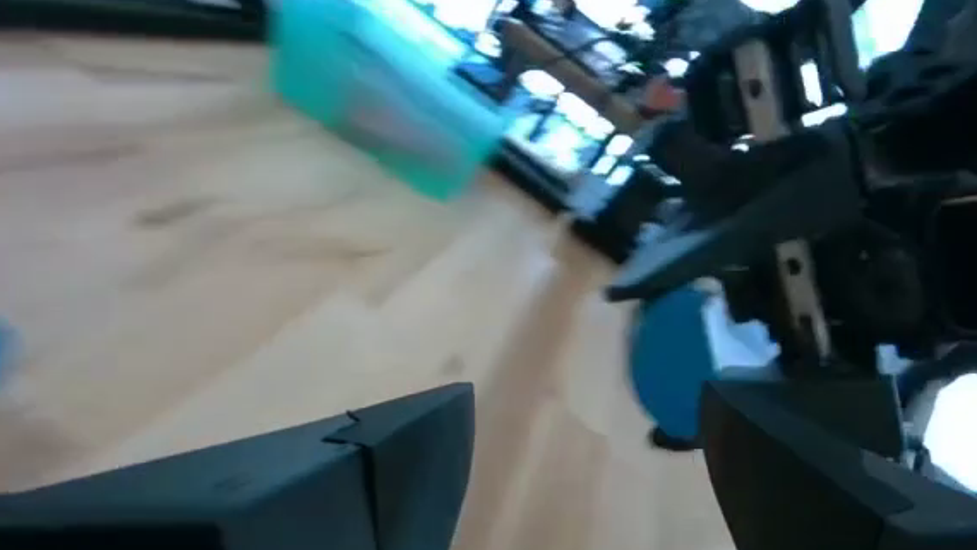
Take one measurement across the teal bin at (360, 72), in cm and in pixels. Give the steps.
Real size ≈ 10.0 cm
Edges: (344, 137), (413, 35)
Size in pixels = sqrt((413 - 344)^2 + (137 - 35)^2) = 123 px
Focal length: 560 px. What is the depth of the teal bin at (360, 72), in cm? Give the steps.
Distance = focal length * real size / size in pixels = 560 * 10.0 / 123 = 45.5 cm
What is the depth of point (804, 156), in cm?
16.5
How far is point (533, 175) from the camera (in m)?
0.624
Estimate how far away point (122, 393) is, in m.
0.197
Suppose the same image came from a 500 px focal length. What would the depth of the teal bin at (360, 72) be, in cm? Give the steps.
Distance = focal length * real size / size in pixels = 500 * 10.0 / 123 = 40.7 cm
